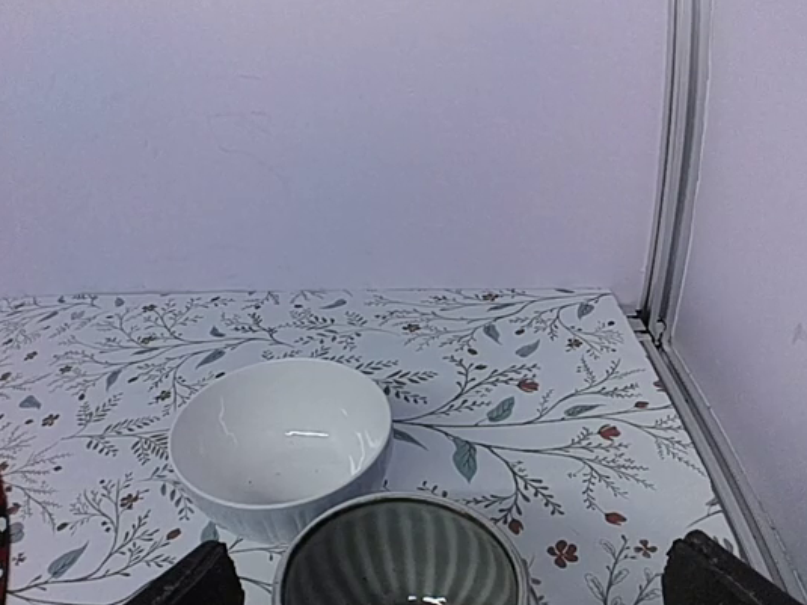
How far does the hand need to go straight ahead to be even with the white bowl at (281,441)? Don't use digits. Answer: Seventeen centimetres.
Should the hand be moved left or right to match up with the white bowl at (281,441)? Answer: Left.
